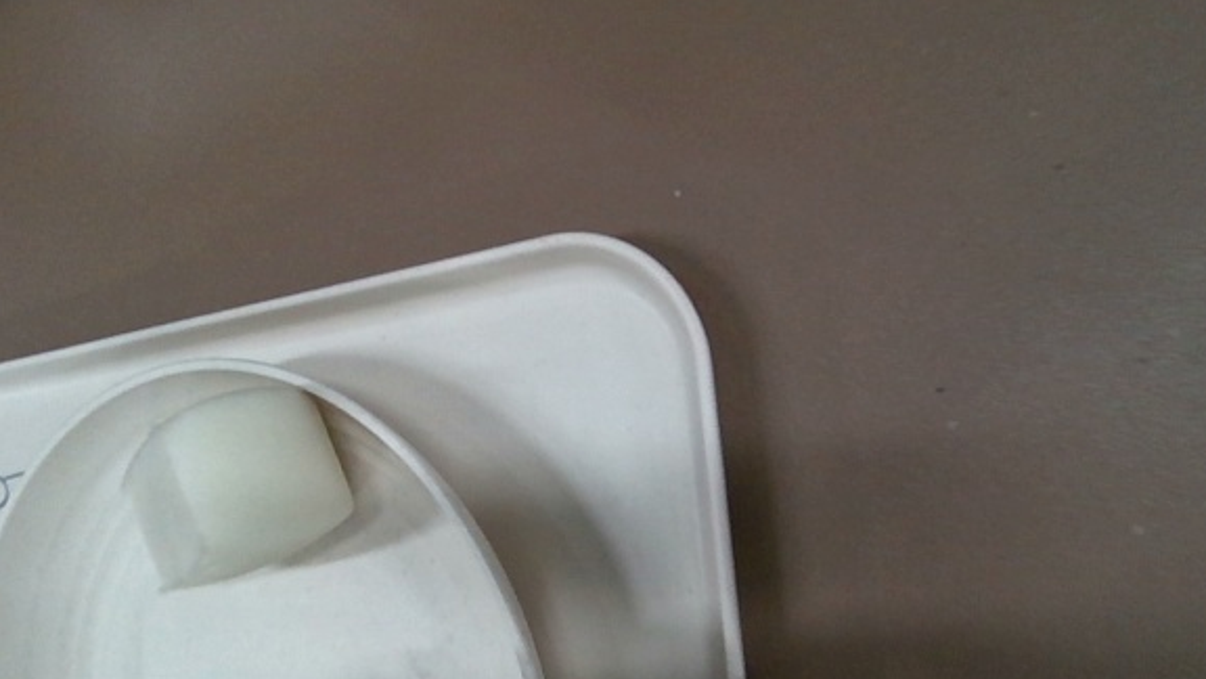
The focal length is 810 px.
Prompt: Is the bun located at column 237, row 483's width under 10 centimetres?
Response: Yep.

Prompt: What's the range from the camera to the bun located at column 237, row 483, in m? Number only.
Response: 0.19

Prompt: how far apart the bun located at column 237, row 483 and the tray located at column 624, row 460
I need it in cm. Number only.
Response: 9

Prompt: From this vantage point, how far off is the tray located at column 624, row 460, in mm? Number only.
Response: 192

